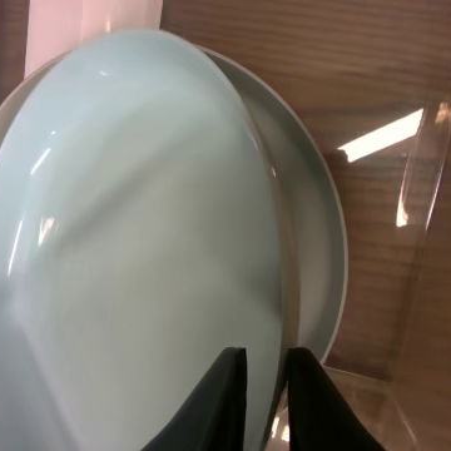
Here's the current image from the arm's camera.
With respect to the fingers, the plate located at (75, 306) is located on the left.
